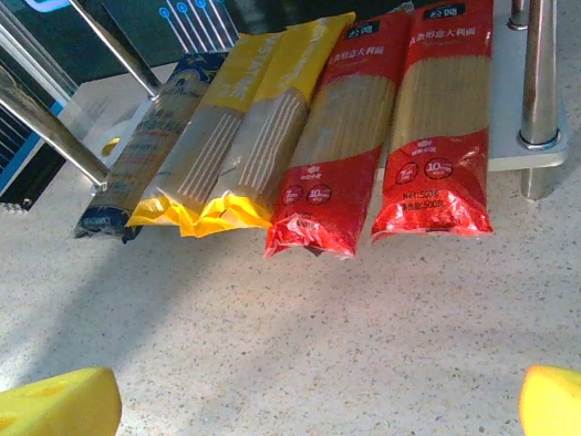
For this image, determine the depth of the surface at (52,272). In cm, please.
56.7

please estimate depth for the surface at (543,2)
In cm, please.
23.9

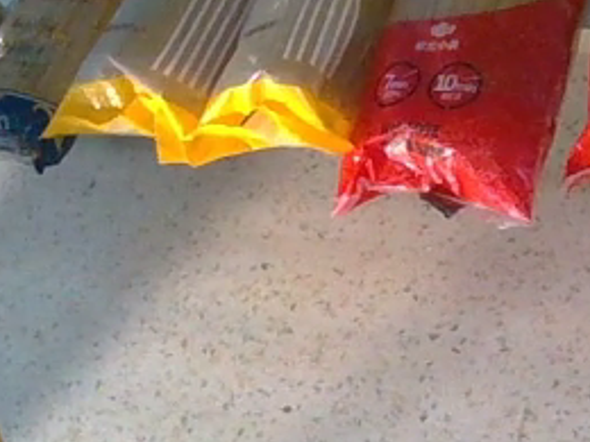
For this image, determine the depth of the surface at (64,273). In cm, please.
49.5

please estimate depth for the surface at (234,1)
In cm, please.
40.5

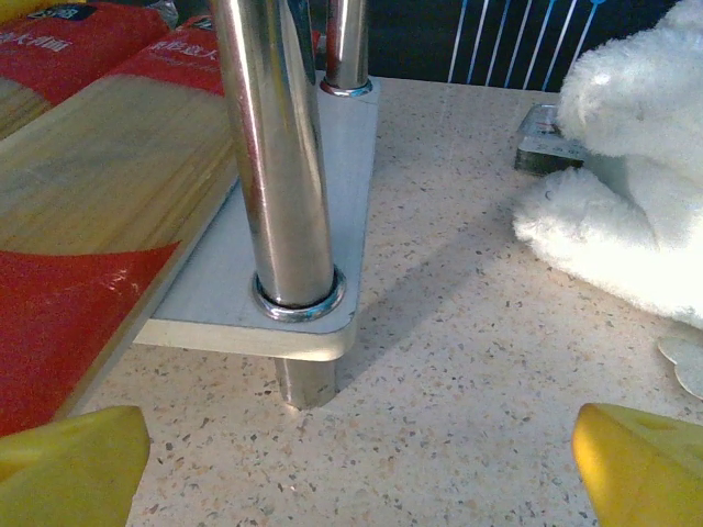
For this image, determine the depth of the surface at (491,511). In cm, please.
15.8

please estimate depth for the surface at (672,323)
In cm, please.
22.2

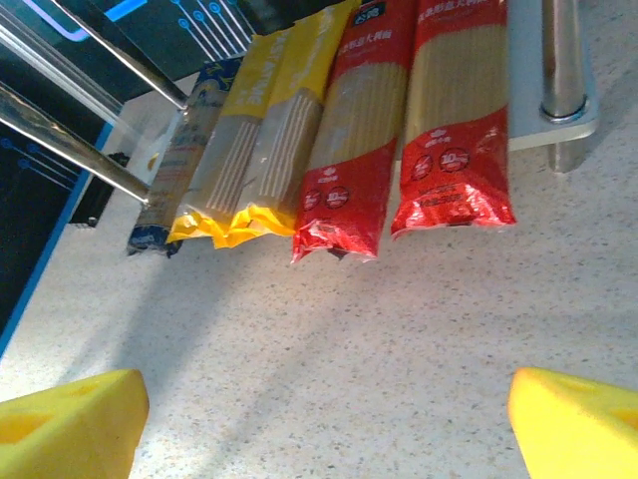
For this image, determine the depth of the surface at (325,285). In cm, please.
39.2

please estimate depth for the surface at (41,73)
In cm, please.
77.8

